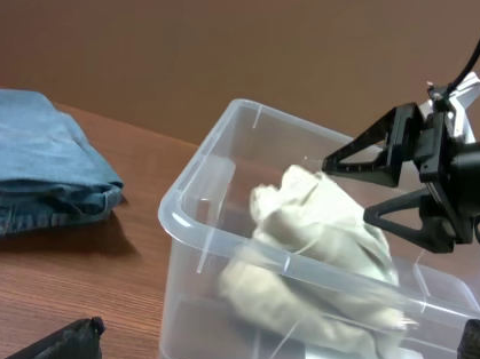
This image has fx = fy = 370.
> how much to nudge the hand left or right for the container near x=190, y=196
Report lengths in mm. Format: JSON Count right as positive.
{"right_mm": -58}
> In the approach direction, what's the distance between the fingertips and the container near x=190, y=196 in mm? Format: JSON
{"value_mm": 143}
